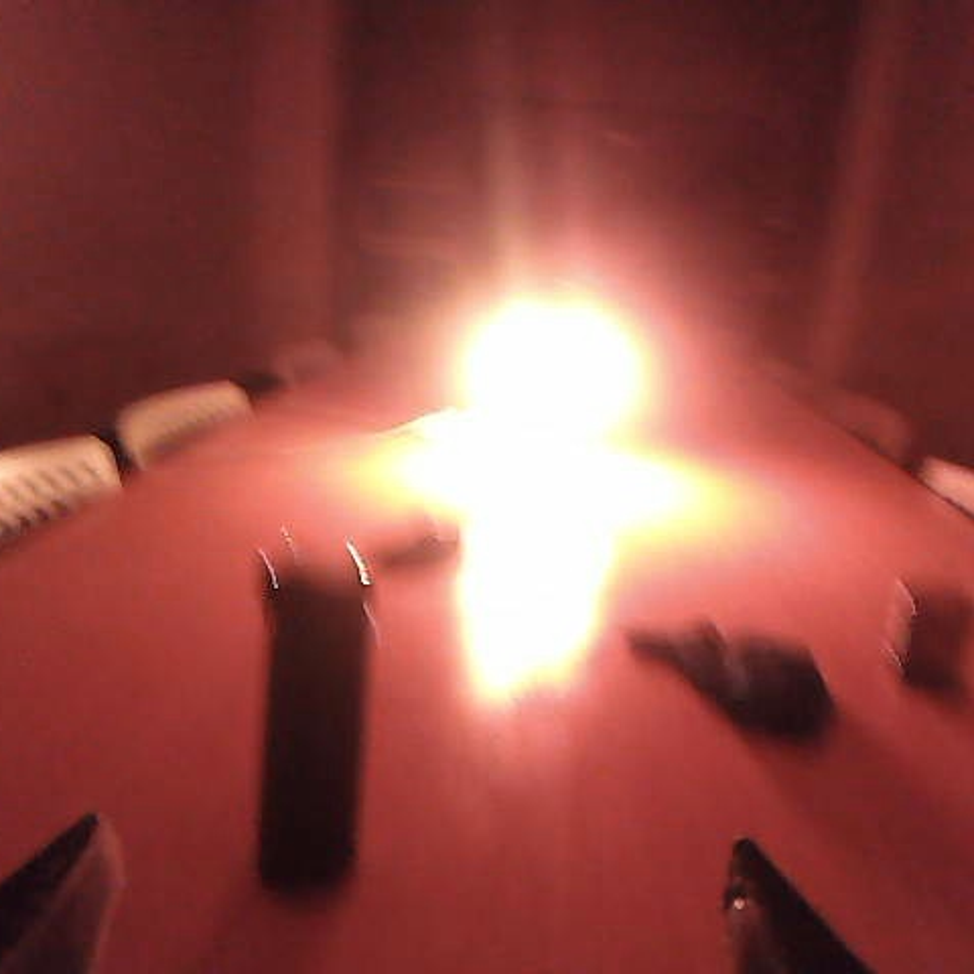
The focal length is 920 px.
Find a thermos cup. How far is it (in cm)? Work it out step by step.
Pixel: (317, 711)
Edge pixels: (264, 714), (366, 714)
Apparent size = 366 - 264 = 102 px
True size ~ 6.2 cm
Distance from the camera = focal length * true size / apparent size = 920 * 6.2 / 102 = 55.9 cm
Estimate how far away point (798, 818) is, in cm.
70.9
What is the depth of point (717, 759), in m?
0.78
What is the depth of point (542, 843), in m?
0.66
